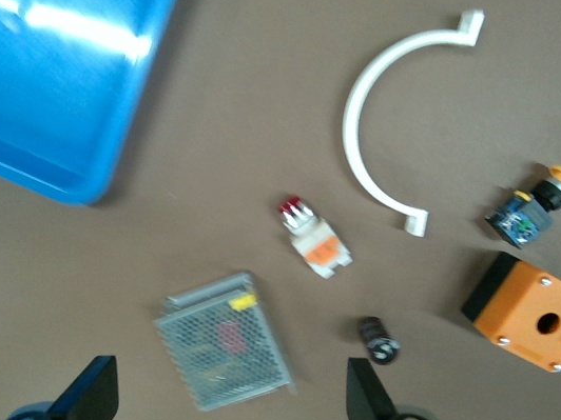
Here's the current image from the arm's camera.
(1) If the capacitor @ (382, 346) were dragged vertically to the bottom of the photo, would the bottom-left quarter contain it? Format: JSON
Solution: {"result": "no"}
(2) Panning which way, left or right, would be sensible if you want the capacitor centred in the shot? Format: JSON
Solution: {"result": "right"}
